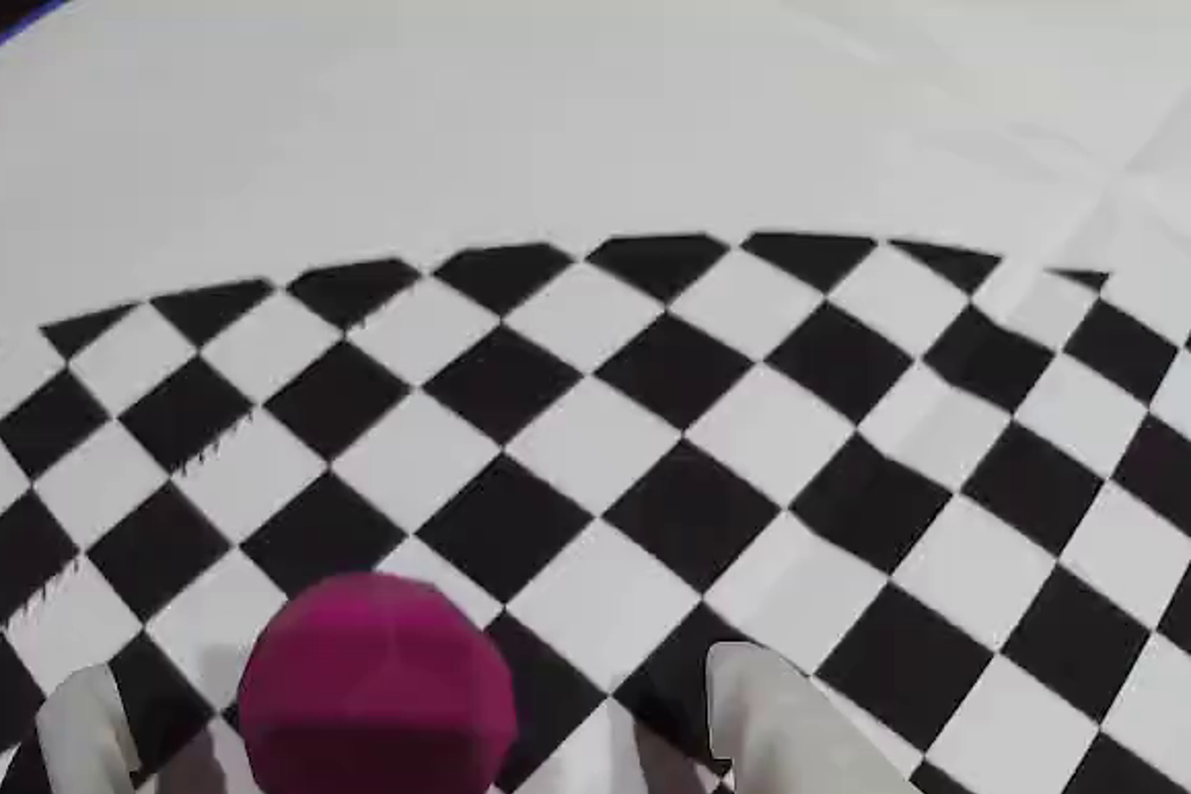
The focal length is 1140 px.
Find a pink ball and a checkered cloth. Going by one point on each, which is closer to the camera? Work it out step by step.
Pink ball: at (375, 694), depth ≈ 11.9 cm
Checkered cloth: at (648, 451), depth ≈ 17.7 cm
Compare the depths: 11.9 < 17.7
Answer: pink ball
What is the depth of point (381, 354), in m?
0.191
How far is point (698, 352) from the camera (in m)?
0.189
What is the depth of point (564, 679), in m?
0.155
